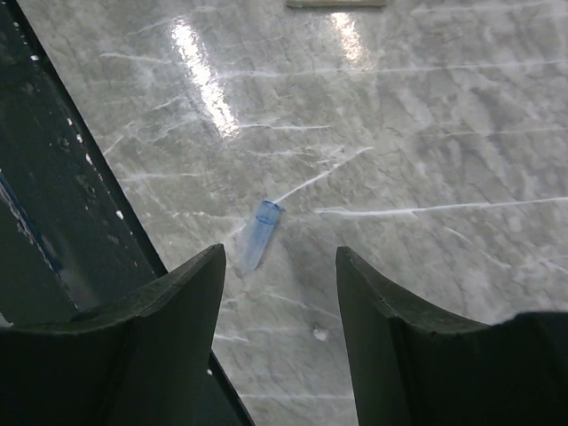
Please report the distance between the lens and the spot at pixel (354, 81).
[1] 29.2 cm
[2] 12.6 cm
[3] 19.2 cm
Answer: 3
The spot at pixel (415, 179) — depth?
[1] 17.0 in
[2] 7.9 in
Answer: 2
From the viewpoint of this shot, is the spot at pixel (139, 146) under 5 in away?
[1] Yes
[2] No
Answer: 2
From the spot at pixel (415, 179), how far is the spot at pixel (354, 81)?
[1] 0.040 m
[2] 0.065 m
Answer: 2
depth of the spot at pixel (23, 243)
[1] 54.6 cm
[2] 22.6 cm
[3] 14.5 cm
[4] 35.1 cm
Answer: 2
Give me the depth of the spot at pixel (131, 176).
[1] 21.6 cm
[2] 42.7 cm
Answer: 1
